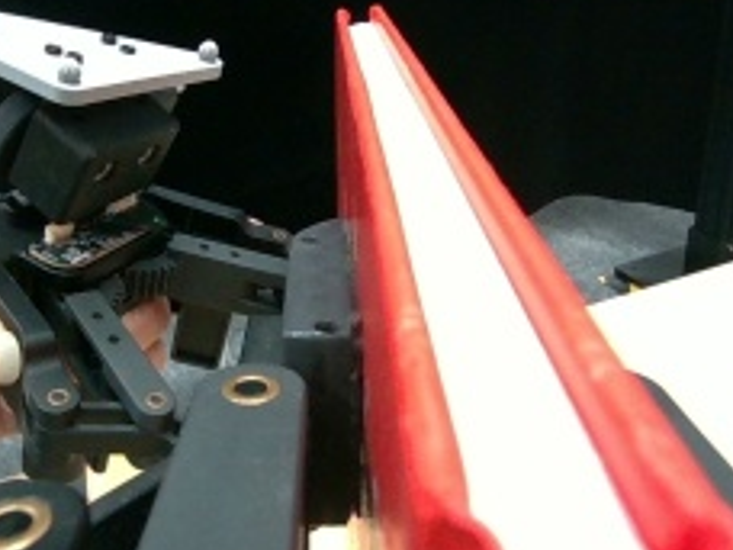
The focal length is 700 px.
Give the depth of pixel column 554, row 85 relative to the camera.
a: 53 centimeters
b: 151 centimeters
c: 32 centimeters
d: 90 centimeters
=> b
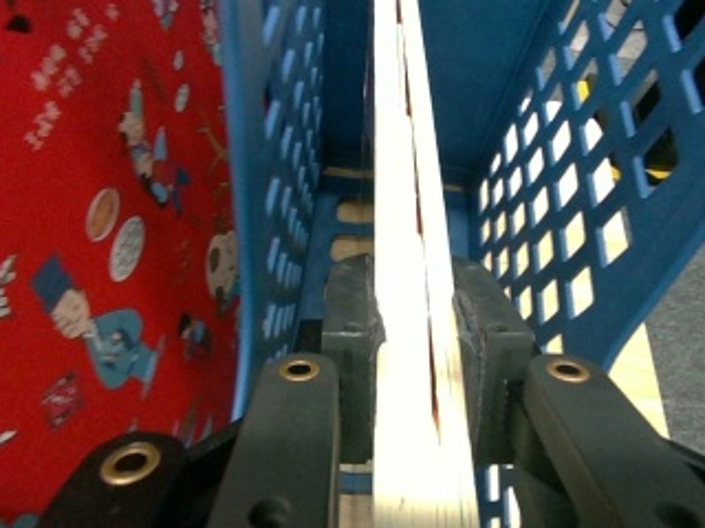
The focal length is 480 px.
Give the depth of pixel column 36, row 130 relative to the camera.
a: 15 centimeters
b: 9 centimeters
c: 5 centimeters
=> b
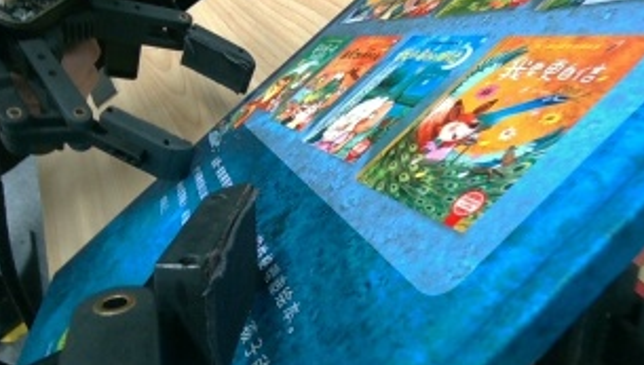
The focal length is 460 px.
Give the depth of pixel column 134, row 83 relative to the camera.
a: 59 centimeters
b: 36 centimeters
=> b
